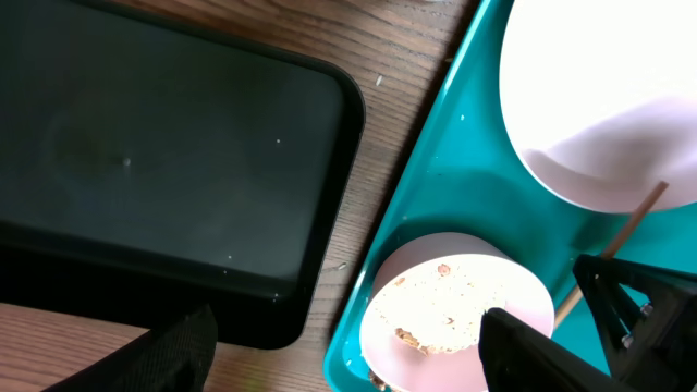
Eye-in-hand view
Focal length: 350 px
Looking at the spot at pixel column 548, row 119 and the spot at pixel column 526, row 353, the one further back is the spot at pixel column 548, row 119.
From the viewpoint of this photo, the spot at pixel column 485, row 322 is 4 in away.
The estimated depth of the spot at pixel column 382, row 121 from the camera is 8 in.
